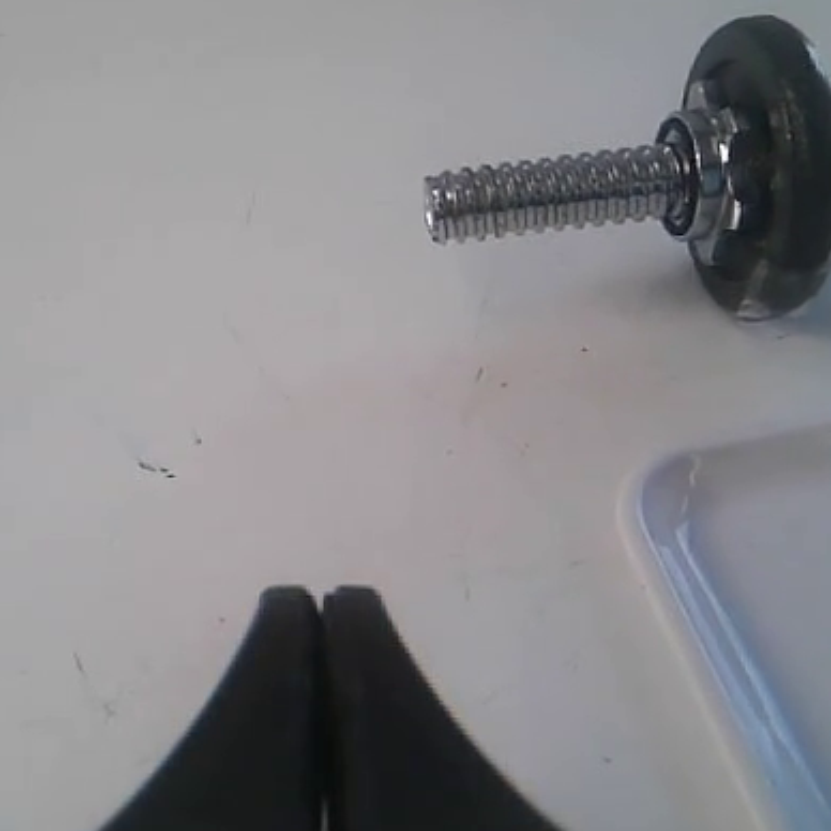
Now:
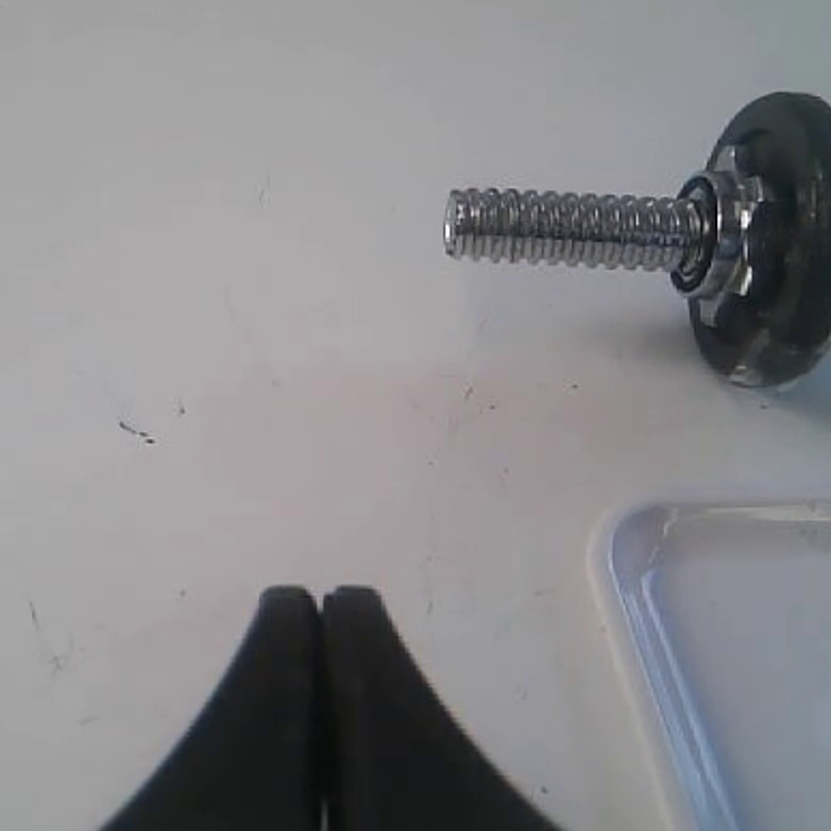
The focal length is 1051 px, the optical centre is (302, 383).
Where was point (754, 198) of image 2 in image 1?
[729, 130]
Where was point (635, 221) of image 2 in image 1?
[613, 175]
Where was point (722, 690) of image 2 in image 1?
[774, 631]
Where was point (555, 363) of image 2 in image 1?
[562, 329]
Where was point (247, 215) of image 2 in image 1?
[236, 236]
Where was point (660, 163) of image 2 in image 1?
[642, 110]
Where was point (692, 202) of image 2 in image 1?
[669, 145]
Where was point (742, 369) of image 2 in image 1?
[748, 303]
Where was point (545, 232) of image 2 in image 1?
[524, 202]
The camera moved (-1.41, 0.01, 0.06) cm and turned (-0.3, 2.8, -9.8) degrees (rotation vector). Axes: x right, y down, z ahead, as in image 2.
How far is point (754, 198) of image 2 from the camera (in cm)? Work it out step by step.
In image 1: (729, 130)
Lens distortion: small
Corrected for the turn = (729, 130) rotated by (0.3, -2.8, 9.8) degrees = (707, 200)
Shift in x = 707 - 754 = -47 px
Pixels from centre = 707 - 302 = 405 px
Depth = (focal length * move right - pixels from centre * move ahead) / shift = (1051 * (-1.41) - 405 * 0.06) / (-47) = (-1481.91 - 24.3) / (-47) = -1506.21 / (-47) = 32.0 cm
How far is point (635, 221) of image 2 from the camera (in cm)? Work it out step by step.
In image 1: (613, 175)
Lens distortion: small
Corrected for the turn = (613, 175) rotated by (0.3, -2.8, 9.8) degrees = (589, 223)
Shift in x = 589 - 635 = -46 px
Pixels from centre = 589 - 302 = 287 px
Depth = (focal length * move right - pixels from centre * move ahead) / shift = (1051 * (-1.41) - 287 * 0.06) / (-46) = (-1481.91 - 17.22) / (-46) = -1499.13 / (-46) = 32.6 cm
